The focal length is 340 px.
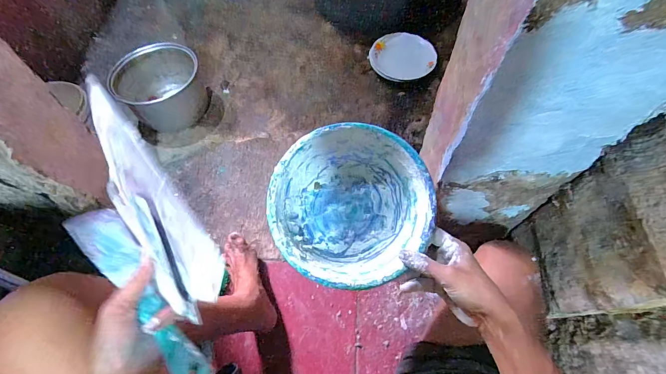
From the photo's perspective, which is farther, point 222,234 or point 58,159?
point 222,234

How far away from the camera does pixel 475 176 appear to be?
497 millimetres

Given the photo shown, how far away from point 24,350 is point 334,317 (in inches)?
20.27

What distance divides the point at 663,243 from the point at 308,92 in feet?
3.116

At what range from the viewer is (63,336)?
348 millimetres

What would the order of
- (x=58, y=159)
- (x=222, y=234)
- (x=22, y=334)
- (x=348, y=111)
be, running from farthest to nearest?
(x=348, y=111)
(x=222, y=234)
(x=58, y=159)
(x=22, y=334)

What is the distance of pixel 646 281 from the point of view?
36.3 cm

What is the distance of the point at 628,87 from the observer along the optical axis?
12.63 inches

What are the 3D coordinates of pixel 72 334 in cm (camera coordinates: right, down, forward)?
(-27.4, 15.5, 35.3)

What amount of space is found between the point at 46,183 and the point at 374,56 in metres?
0.929

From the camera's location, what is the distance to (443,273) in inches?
14.36

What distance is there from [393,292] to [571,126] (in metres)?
0.492

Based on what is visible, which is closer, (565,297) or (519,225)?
(565,297)

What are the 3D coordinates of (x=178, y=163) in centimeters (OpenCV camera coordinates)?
(-43.5, -6.6, 95.1)

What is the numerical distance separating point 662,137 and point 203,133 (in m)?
1.005

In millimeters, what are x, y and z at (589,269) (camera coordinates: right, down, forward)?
(339, 108, 445)

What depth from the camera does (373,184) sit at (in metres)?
0.476

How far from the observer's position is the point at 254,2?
1.305 meters

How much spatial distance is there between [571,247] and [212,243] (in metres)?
0.705

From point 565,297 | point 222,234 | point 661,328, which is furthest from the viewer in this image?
point 222,234

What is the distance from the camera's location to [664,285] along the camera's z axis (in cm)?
34.5

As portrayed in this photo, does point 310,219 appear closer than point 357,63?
Yes

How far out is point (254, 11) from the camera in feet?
4.279
